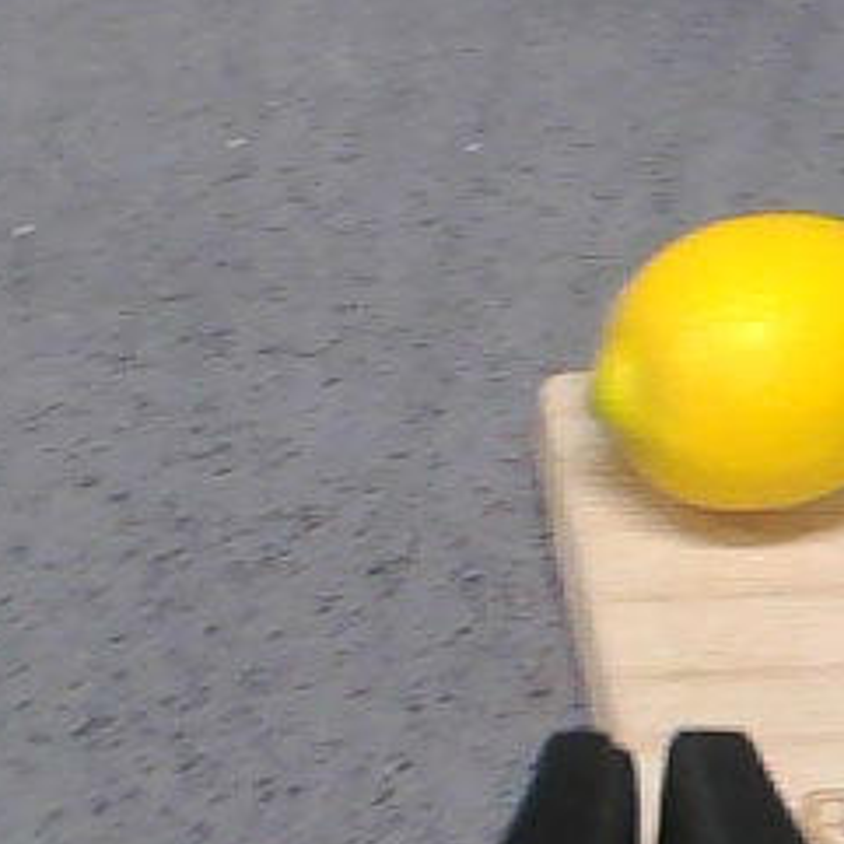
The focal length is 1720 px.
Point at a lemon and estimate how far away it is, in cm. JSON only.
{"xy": [772, 362], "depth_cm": 36.2}
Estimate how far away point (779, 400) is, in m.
0.36
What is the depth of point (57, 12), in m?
0.56
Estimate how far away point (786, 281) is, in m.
0.37
